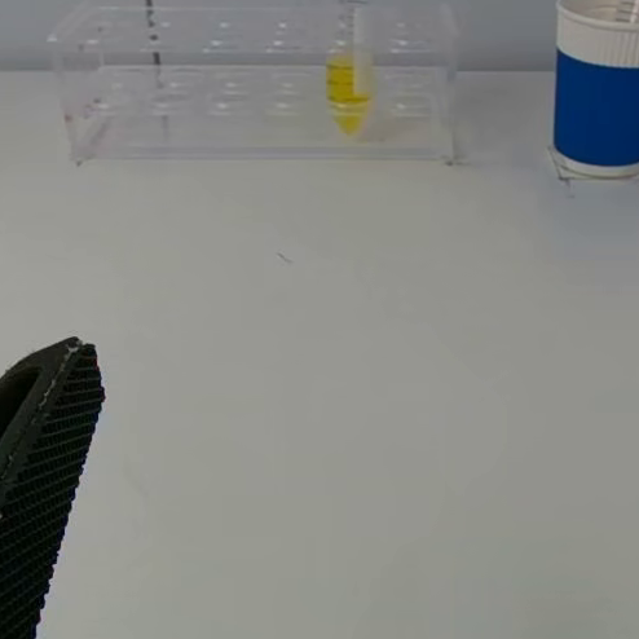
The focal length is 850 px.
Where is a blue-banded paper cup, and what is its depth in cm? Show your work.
Position in the image: (620, 56)
Edge pixels: (621, 176), (627, 22)
Span in the image = sqrt((627 - 621)^2 + (176 - 22)^2) = 154 px
Actual span ≈ 8.9 cm
Distance = focal length * actual span / span in the image = 850 * 8.9 / 154 = 49.1 cm
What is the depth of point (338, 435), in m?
0.324
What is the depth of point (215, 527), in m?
0.288
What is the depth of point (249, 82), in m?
0.618
